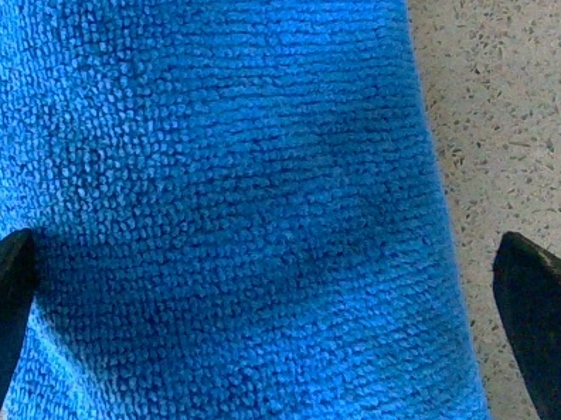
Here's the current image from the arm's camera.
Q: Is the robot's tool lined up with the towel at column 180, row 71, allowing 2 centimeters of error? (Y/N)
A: N
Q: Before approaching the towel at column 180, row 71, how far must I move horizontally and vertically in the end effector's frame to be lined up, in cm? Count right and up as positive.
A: -1.3, 3.3
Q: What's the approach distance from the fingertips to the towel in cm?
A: 0.6
